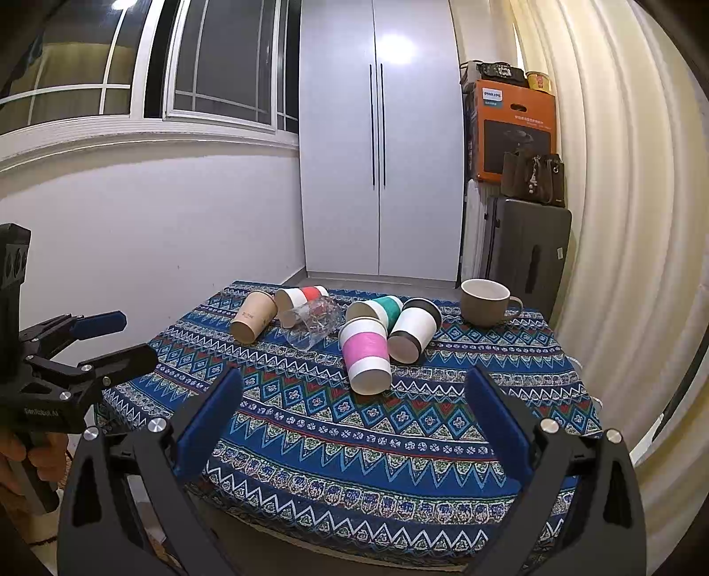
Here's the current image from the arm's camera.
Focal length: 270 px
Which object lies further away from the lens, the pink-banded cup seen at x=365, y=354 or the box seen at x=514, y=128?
the box

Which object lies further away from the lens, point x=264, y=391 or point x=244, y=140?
point x=244, y=140

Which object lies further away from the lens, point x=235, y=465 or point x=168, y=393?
point x=168, y=393

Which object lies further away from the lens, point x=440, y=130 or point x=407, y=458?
point x=440, y=130

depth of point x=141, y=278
26.4 in

